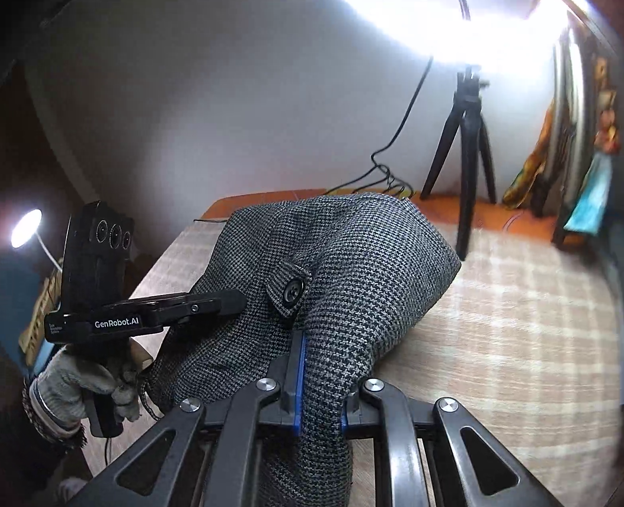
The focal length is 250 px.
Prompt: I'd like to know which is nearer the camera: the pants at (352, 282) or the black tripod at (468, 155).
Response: The pants

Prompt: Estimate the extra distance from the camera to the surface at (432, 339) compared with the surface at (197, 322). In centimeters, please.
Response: Approximately 3.1 cm

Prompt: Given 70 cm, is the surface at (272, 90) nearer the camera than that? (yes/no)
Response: Yes

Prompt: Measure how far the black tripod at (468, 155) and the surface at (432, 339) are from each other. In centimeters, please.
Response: Approximately 21.7 cm

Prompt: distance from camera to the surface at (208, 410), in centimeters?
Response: Approximately 6.5 cm

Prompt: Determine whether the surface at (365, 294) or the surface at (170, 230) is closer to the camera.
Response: The surface at (365, 294)

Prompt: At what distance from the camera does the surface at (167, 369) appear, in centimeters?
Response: Approximately 14.2 cm

